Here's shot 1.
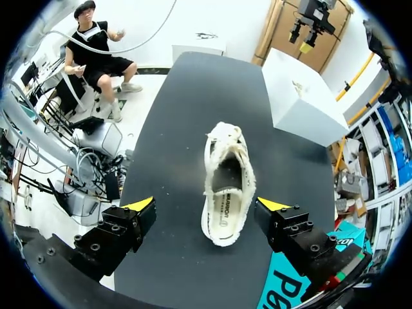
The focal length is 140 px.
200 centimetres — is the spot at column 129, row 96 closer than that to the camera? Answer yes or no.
yes

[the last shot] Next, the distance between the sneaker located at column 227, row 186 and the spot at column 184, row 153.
roughly 13.8 centimetres

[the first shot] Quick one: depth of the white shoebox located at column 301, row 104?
roughly 27.3 centimetres

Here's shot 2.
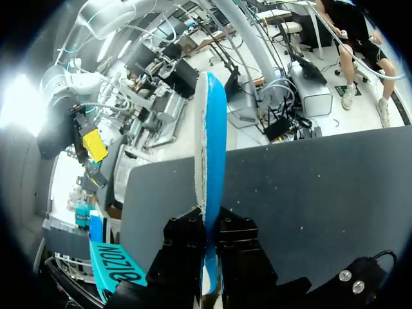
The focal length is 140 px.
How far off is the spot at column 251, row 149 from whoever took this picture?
roughly 23.3 centimetres

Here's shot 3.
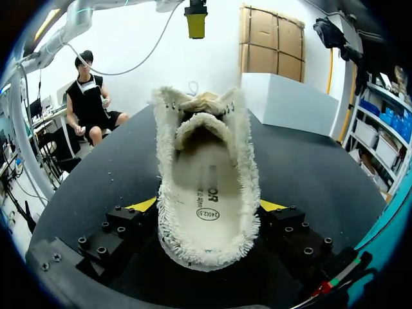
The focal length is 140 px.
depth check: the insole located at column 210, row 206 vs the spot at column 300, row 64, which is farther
the spot at column 300, row 64

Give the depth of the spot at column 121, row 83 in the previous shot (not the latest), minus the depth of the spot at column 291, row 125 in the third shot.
103.4 centimetres

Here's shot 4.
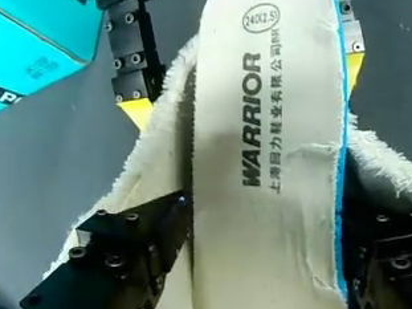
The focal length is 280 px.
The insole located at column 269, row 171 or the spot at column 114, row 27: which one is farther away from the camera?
the spot at column 114, row 27

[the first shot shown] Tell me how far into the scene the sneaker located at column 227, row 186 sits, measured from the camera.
roughly 23.1 centimetres

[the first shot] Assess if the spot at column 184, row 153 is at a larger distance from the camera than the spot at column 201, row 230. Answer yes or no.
yes

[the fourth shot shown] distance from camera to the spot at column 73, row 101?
roughly 23.3 centimetres

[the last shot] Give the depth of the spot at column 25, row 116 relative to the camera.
roughly 27.6 centimetres

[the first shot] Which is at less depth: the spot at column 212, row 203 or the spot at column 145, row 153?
the spot at column 212, row 203

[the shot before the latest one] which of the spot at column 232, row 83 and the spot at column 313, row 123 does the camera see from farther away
the spot at column 232, row 83

